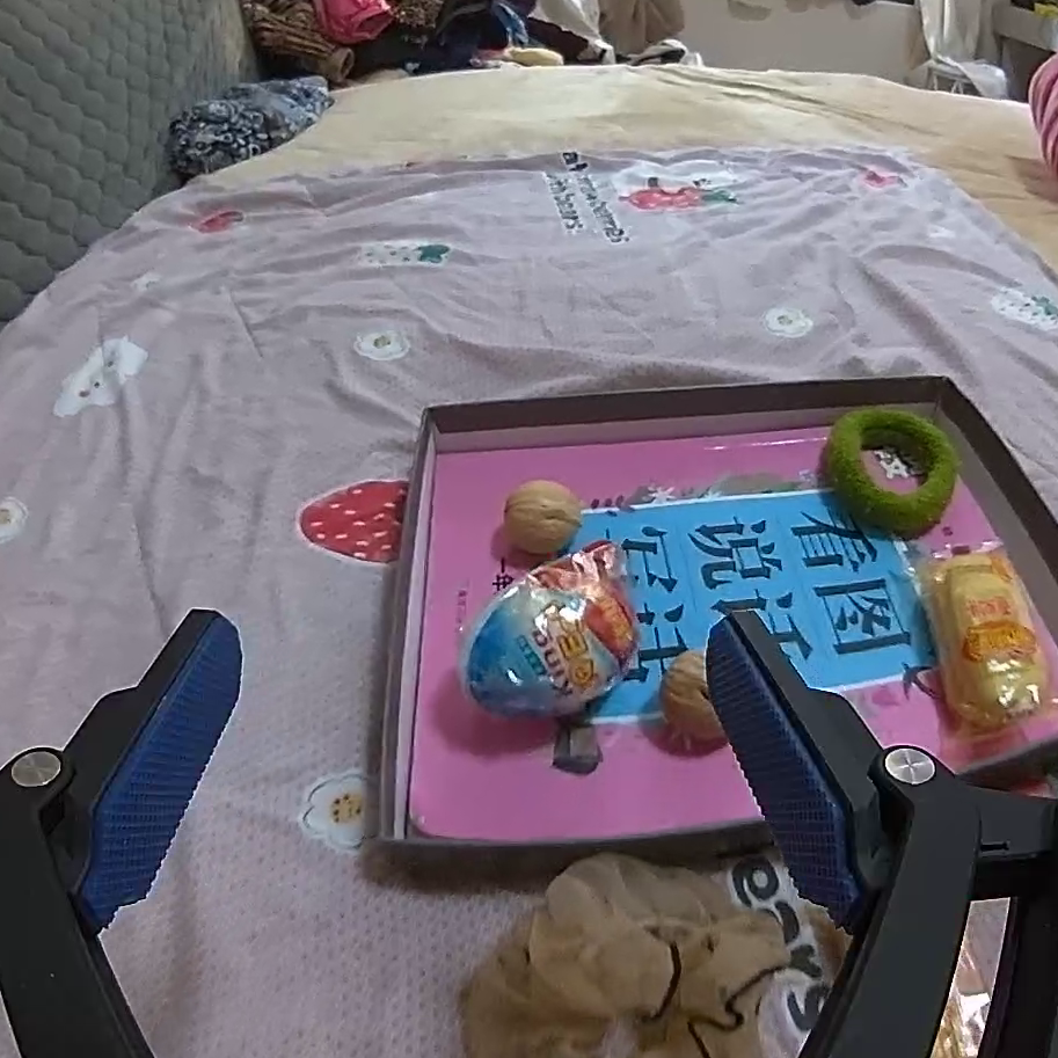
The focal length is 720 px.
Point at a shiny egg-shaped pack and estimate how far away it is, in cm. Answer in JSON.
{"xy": [551, 649], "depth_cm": 23.3}
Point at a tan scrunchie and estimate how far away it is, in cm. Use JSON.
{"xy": [643, 979], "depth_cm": 14.2}
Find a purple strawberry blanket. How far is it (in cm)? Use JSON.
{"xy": [214, 446], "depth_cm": 40.3}
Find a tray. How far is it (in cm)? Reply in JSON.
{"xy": [402, 655], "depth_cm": 26.4}
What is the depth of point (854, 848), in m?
0.061
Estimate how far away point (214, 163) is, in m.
1.021
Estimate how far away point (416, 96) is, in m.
1.251
